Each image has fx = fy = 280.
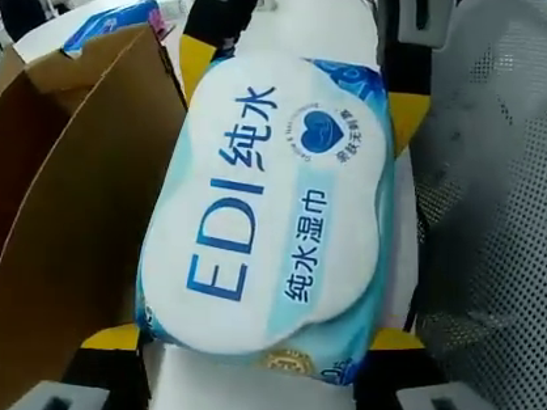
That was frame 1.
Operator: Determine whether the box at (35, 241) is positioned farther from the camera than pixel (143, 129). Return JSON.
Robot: {"result": false}
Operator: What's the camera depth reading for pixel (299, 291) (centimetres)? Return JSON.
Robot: {"result_cm": 7.6}
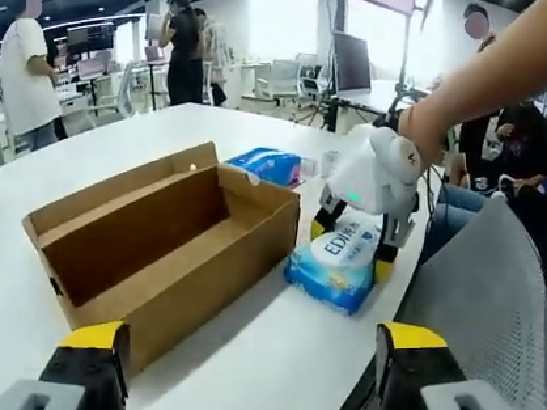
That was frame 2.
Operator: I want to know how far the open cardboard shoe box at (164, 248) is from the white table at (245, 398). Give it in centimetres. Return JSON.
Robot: {"result_cm": 24.1}
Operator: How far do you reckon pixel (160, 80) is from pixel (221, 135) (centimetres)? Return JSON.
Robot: {"result_cm": 347.3}
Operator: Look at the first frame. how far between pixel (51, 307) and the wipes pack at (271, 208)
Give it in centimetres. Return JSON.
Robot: {"result_cm": 10.2}
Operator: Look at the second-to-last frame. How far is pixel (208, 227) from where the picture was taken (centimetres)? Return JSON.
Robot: {"result_cm": 8.2}
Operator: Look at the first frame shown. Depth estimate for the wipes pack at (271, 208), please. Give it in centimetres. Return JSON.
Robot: {"result_cm": 8.3}
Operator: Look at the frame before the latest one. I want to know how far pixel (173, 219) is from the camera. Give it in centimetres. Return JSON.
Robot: {"result_cm": 8.3}
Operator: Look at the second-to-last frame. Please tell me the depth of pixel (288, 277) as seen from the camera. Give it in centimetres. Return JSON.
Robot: {"result_cm": 7.7}
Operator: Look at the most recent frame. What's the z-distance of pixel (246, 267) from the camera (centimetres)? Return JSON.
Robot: {"result_cm": 30.4}
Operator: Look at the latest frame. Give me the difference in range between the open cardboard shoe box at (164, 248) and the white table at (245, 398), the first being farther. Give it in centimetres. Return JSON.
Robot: {"result_cm": 16.3}
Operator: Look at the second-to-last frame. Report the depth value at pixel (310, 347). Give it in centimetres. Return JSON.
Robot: {"result_cm": 7.7}
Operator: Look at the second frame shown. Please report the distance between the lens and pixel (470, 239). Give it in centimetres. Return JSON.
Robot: {"result_cm": 27.5}
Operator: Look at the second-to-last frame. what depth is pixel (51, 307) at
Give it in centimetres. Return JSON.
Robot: {"result_cm": 8.3}
